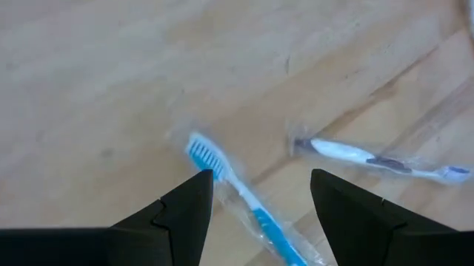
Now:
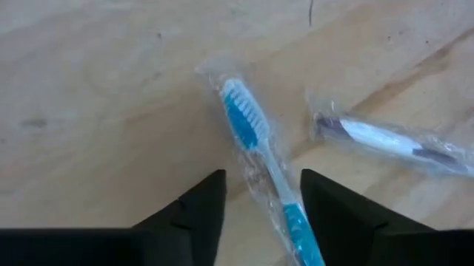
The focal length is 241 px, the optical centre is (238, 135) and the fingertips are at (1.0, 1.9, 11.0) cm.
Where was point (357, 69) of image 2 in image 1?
[323, 102]
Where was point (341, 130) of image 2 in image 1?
[311, 148]
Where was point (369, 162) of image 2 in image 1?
[335, 170]
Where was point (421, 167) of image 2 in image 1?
[375, 172]
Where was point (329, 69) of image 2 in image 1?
[302, 104]
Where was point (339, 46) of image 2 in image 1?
[309, 86]
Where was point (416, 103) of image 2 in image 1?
[371, 123]
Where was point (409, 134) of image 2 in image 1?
[365, 147]
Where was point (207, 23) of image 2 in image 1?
[212, 79]
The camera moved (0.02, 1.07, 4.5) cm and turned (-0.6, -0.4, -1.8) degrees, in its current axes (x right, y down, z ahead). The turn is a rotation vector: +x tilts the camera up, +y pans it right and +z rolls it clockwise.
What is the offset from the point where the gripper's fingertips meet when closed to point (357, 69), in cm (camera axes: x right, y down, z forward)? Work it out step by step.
Same point in image 1: (323, 102)
Lens distortion: small
Without the rotation = (323, 102) rotated by (0.6, 0.4, 1.8) degrees = (326, 102)
Parallax in y = 102 - 69 = 33 px
Pixels from centre = 102 - 135 = -33 px
Depth = (focal length · move down - pixels from centre · move ahead) / parallax = (241 · 1.07 - (-33) · 4.5) / 33 = (257.87 - (-148.5)) / 33 = 406.37 / 33 = 12.3 cm
Right of the camera = (x - centre x) · depth / focal length = (357 - 238) · 12.3 / 241 = 6.1 cm
Down from the camera = (y - centre y) · depth / focal length = (69 - 135) · 12.3 / 241 = -3.4 cm
Offset = (right, down, depth) - fingertips = (6.1, -3.4, 12.3) - (1.0, 1.9, 11.0) = (5.1, -5.3, 1.3) cm
Would the fingertips close on that exact spot? no
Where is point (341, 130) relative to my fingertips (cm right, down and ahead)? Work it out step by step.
Same point in image 1: (311, 148)
Lens distortion: small
Without the rotation = (311, 148) rotated by (0.6, 0.4, 1.8) degrees = (312, 148)
Parallax in x = 312 - 341 = -29 px
Pixels from centre = 312 - 238 = 74 px
Depth = (focal length · move right - pixels from centre · move ahead) / parallax = (241 · 0.02 - 74 · 4.5) / (-29) = (4.82 - 333) / (-29) = -328.18 / (-29) = 11.3 cm
Right of the camera = (x - centre x) · depth / focal length = (341 - 238) · 11.3 / 241 = 4.8 cm
Down from the camera = (y - centre y) · depth / focal length = (130 - 135) · 11.3 / 241 = -0.2 cm
Offset = (right, down, depth) - fingertips = (4.8, -0.2, 11.3) - (1.0, 1.9, 11.0) = (3.8, -2.1, 0.3) cm
Would the fingertips close on that exact spot? no
